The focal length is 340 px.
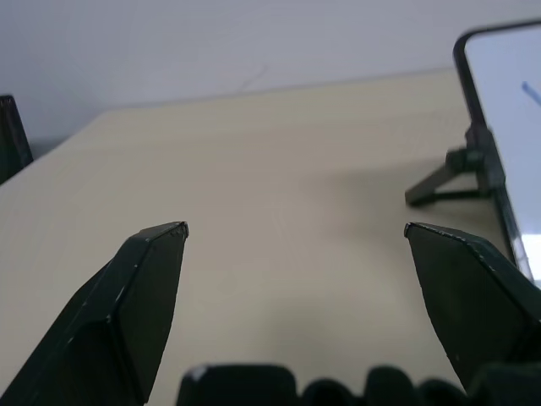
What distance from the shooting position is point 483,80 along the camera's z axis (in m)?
0.198

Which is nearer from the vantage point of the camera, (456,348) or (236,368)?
(236,368)

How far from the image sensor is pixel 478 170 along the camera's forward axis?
0.606 ft

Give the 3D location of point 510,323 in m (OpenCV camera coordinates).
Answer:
(0.045, 0.022, 0.062)

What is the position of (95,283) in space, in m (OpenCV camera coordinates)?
(-0.034, 0.015, 0.064)

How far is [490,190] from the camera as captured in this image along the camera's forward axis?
0.180 meters

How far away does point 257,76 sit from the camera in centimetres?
63.1

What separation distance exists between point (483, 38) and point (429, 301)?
19.6cm

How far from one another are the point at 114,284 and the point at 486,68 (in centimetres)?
23.1

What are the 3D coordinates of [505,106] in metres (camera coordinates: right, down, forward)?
(0.136, -0.057, 0.191)

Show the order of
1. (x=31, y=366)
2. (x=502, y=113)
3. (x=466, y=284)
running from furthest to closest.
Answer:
(x=502, y=113), (x=466, y=284), (x=31, y=366)

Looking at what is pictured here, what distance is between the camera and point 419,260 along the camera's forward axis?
9.6 centimetres

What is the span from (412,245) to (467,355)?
0.035 m

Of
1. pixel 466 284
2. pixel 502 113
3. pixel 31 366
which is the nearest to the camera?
pixel 31 366

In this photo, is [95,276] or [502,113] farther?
[502,113]

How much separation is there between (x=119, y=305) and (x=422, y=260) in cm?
7.8

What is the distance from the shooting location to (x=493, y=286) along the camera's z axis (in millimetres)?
66

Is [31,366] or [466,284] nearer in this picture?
[31,366]

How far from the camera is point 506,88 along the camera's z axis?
0.193 m

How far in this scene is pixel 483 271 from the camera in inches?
2.72

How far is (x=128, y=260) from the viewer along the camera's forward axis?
2.73 inches
